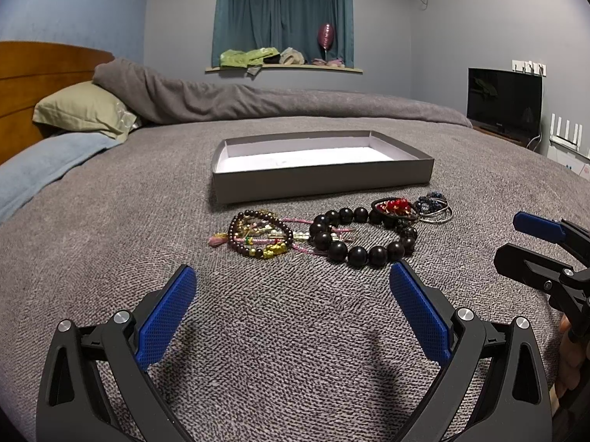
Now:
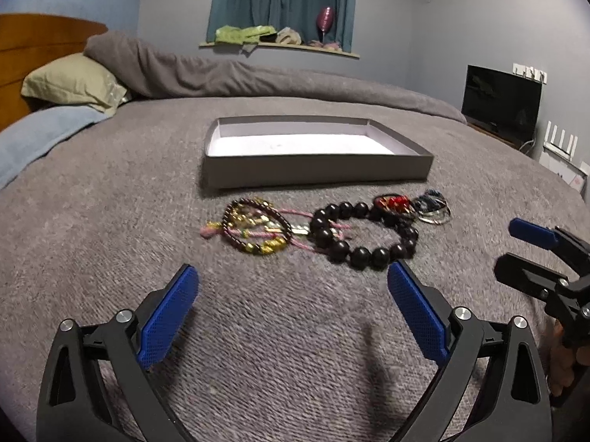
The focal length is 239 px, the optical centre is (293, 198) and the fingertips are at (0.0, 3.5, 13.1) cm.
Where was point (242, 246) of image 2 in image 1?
[246, 251]
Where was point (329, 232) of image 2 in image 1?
[328, 235]
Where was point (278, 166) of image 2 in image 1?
[280, 179]
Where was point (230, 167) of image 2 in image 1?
[236, 182]
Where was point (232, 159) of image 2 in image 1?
[238, 174]
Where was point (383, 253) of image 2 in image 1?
[380, 251]
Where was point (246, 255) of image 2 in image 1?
[250, 259]
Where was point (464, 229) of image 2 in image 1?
[467, 226]
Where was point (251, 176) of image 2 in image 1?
[257, 191]
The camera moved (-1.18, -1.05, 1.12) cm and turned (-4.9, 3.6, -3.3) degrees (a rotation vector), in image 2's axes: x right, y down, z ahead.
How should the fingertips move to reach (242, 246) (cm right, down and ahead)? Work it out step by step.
Same point in image 1: (246, 251)
Lens distortion: small
Without the rotation = (246, 251) rotated by (4.9, -3.6, 3.3) degrees = (229, 227)
Parallax in y = 227 - 246 = -19 px
Pixels from centre = 227 - 198 = 29 px
Depth = (focal length · move down - pixels from centre · move ahead) / parallax = (239 · (-1.05) - 29 · 1.12) / (-19) = (-250.95 - 32.48) / (-19) = -283.43 / (-19) = 14.9 cm
Right of the camera ≈ -3.3 cm
Down from the camera ≈ 3.1 cm
From the fingertips = (right, down, depth) - fingertips = (-3.3, 3.1, 14.9) - (0.0, 3.5, 13.1) = (-3.3, -0.4, 1.8) cm
Between the fingers? no
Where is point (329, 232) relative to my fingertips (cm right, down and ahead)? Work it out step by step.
Same point in image 1: (328, 235)
Lens distortion: small
Without the rotation = (328, 235) rotated by (4.9, -3.6, 3.3) degrees = (311, 216)
Parallax in x = 311 - 329 = -18 px
Pixels from centre = 311 - 293 = 18 px
Depth = (focal length · move right - pixels from centre · move ahead) / parallax = (239 · (-1.18) - 18 · 1.12) / (-18) = (-282.02 - 20.16) / (-18) = -302.18 / (-18) = 16.8 cm
Right of the camera = (x - centre x) · depth / focal length = (329 - 293) · 16.8 / 239 = 2.5 cm
Down from the camera = (y - centre y) · depth / focal length = (232 - 198) · 16.8 / 239 = 2.4 cm
From the fingertips = (right, down, depth) - fingertips = (2.5, 2.4, 16.8) - (0.0, 3.5, 13.1) = (2.5, -1.1, 3.7) cm
Between the fingers? no
